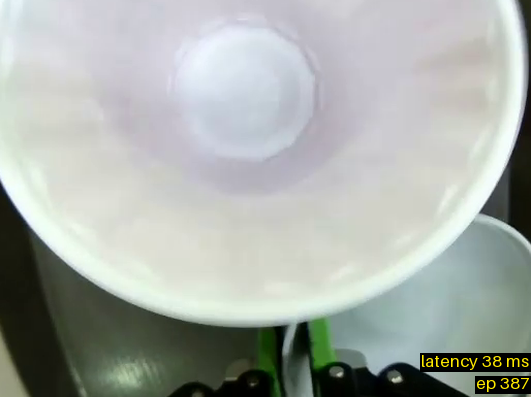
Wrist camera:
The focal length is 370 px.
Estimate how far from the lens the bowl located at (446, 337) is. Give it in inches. 5.9 in
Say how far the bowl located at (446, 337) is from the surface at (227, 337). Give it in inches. 4.1 in
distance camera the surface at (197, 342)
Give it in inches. 6.7 in
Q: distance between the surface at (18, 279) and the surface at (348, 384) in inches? 6.2 in
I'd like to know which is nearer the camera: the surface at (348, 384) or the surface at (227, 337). the surface at (348, 384)
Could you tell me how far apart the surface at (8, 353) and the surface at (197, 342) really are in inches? 4.3 in
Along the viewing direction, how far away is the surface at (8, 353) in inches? 6.2 in
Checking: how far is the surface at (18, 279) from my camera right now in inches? 6.1 in
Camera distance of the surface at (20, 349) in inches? 6.3 in
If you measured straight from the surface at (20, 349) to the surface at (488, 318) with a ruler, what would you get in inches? 9.3 in
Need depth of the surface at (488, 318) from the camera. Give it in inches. 5.7 in
